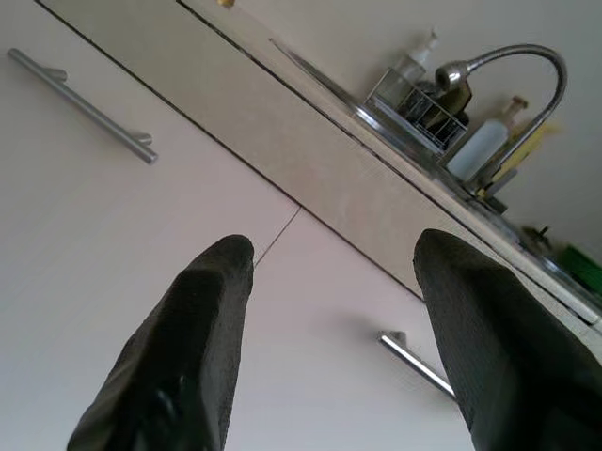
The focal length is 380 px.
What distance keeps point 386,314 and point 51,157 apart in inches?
13.46

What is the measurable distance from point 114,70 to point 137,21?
0.046m

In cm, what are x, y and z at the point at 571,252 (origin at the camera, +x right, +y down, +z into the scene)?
(56.0, 6.9, 77.7)

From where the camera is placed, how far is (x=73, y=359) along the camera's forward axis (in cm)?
42.7

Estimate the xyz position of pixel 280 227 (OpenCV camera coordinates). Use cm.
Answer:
(-1.8, 0.8, 33.0)

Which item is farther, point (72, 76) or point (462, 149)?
point (462, 149)

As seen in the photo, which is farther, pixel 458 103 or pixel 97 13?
pixel 458 103

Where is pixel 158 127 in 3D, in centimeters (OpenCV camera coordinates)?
(-12.2, -7.9, 32.4)

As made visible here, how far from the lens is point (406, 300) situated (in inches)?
12.82

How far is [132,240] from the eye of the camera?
36.5cm

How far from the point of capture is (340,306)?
1.117 ft

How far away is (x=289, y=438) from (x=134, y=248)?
0.831ft

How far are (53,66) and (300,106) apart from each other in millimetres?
222

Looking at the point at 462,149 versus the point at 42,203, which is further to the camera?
the point at 462,149

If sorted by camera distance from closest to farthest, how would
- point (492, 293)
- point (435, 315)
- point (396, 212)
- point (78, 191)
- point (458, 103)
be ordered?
point (492, 293) → point (435, 315) → point (396, 212) → point (78, 191) → point (458, 103)

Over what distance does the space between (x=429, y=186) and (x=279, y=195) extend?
12.1 cm

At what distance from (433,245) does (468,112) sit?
2.519 feet

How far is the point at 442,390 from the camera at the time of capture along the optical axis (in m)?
0.313

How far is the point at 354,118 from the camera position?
0.965 feet

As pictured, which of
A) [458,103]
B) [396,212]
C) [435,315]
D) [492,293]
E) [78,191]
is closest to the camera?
[492,293]

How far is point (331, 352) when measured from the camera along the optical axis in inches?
14.03

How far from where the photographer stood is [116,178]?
347 millimetres

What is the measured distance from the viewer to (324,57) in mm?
783
